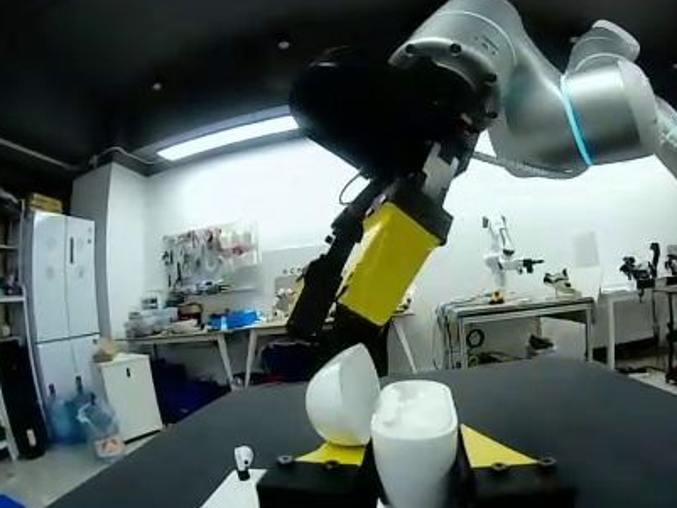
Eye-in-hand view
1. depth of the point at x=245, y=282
10.7 ft
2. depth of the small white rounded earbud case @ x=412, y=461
0.3 ft
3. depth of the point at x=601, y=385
1.2 ft
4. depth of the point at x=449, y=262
9.6 ft
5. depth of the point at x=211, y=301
10.9 ft
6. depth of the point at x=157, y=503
0.8 ft
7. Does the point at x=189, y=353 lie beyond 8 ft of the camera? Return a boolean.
true
